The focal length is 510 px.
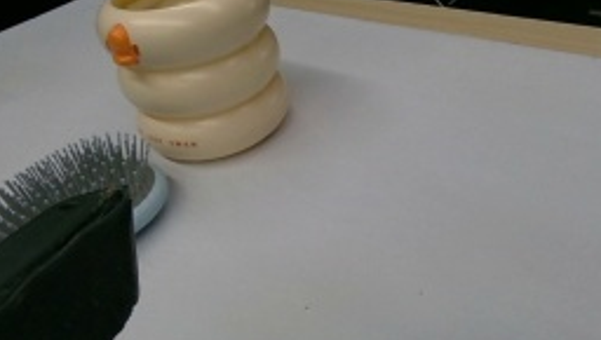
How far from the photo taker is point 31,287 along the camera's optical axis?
64 millimetres

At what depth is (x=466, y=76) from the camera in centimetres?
36.2

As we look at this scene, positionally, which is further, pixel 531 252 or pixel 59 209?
pixel 531 252

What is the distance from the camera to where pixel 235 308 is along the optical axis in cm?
23.8

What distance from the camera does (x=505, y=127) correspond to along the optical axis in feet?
1.009

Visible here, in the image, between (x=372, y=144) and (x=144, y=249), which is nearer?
(x=144, y=249)

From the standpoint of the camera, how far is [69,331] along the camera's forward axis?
0.071 m

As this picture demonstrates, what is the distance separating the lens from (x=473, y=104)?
1.093 ft

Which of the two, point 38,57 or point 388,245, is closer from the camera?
point 388,245

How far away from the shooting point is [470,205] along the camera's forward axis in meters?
0.262

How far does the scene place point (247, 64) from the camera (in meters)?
0.303

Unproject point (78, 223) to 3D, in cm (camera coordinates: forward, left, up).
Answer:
(7.6, 3.2, -0.8)

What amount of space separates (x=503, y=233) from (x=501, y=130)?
0.284 ft

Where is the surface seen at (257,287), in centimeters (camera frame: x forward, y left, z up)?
(24.6, 2.0, -5.6)

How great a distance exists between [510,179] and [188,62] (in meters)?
0.188

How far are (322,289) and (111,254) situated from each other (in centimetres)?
16.7

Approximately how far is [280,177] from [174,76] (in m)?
0.084
